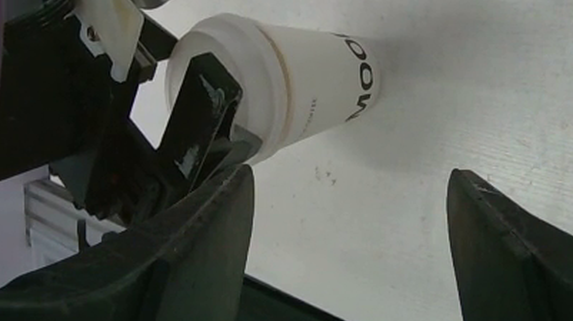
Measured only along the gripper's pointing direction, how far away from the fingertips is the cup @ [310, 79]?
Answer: 147 mm
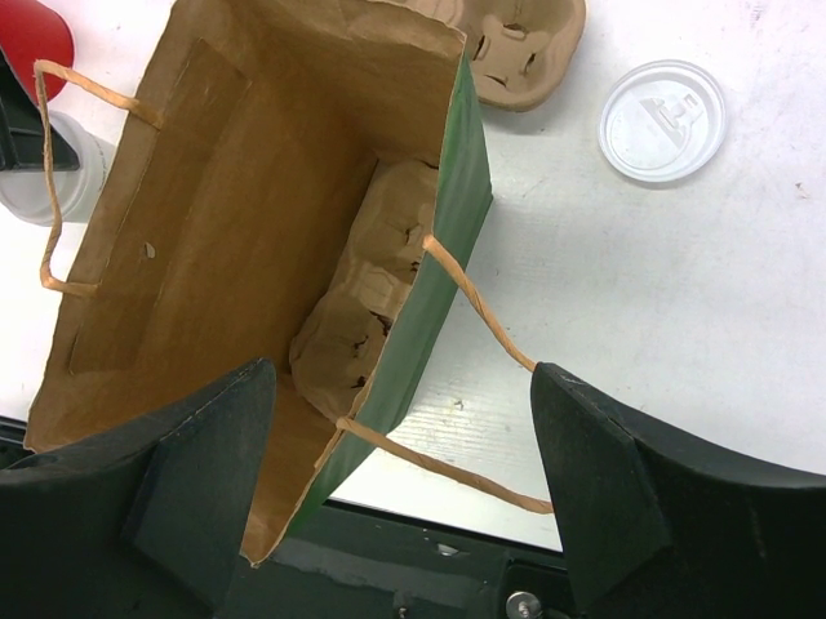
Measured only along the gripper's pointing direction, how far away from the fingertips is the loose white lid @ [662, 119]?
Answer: 289 mm
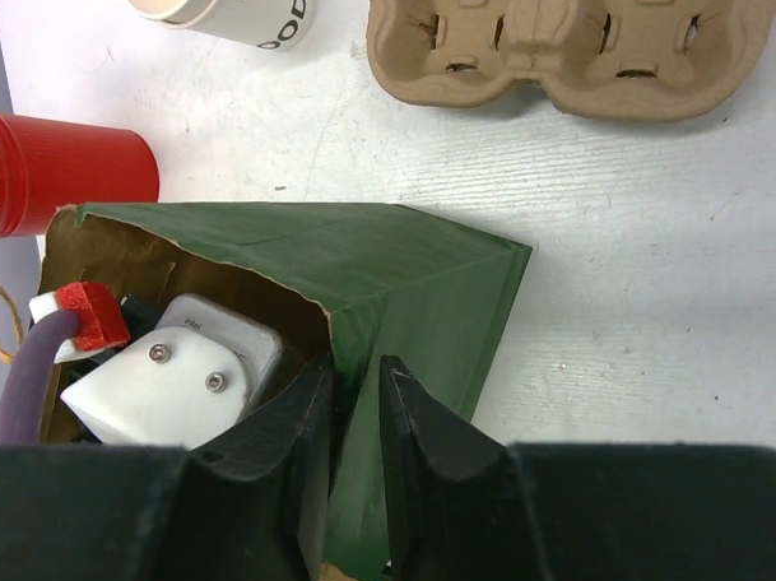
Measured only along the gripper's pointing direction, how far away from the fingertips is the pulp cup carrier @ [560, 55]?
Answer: 204 mm
